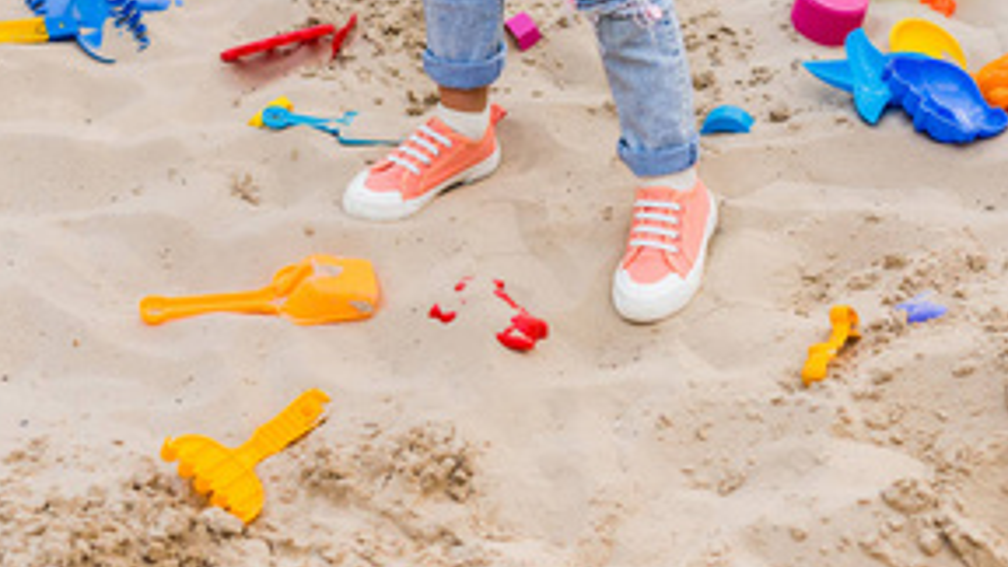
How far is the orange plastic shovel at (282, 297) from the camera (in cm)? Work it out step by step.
Edge pixels: (140, 300), (382, 298)
True size: about 36.9 cm
Size in pixels = sqrt((382 - 140)^2 + (300 - 298)^2) = 242 px
Focal length: about 1370 px
Distance = focal length * true size / size in pixels = 1370 * 36.9 / 242 = 208.9 cm
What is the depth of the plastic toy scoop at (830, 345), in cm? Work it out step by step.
Edge pixels: (852, 306), (808, 386)
True size: about 12.5 cm
Size in pixels = sqrt((852 - 808)^2 + (386 - 306)^2) = 91 px
Distance = focal length * true size / size in pixels = 1370 * 12.5 / 91 = 188.2 cm
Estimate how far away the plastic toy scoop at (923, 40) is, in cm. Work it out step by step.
Edge pixels: (887, 36), (965, 54)
True size: about 14.4 cm
Size in pixels = sqrt((965 - 887)^2 + (54 - 36)^2) = 80 px
Distance = focal length * true size / size in pixels = 1370 * 14.4 / 80 = 246.6 cm
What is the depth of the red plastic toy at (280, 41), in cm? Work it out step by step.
Edge pixels: (220, 59), (356, 25)
True size: about 27.3 cm
Size in pixels = sqrt((356 - 220)^2 + (59 - 25)^2) = 140 px
Distance = focal length * true size / size in pixels = 1370 * 27.3 / 140 = 267.1 cm
